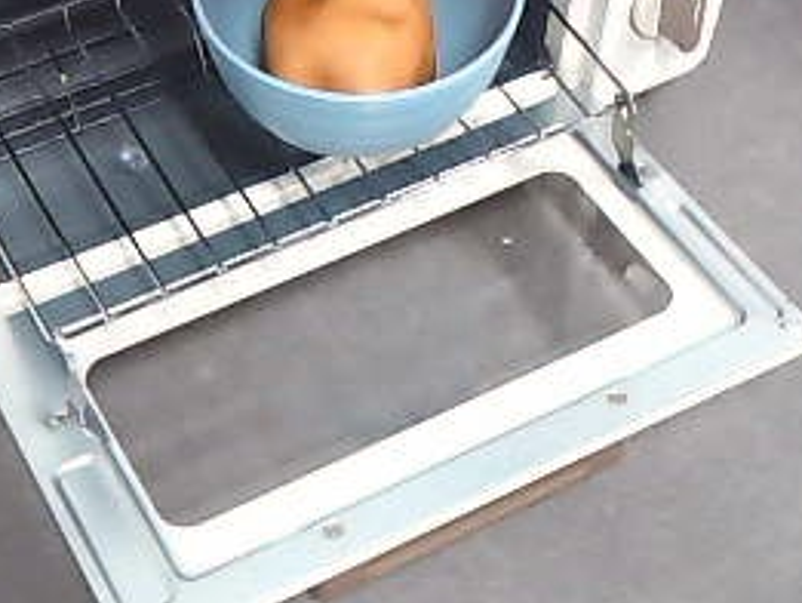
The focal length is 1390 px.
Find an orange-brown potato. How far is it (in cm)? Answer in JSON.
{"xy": [351, 29], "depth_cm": 51.6}
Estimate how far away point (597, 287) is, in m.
0.602
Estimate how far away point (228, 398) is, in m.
0.575
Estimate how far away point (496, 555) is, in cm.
53.8
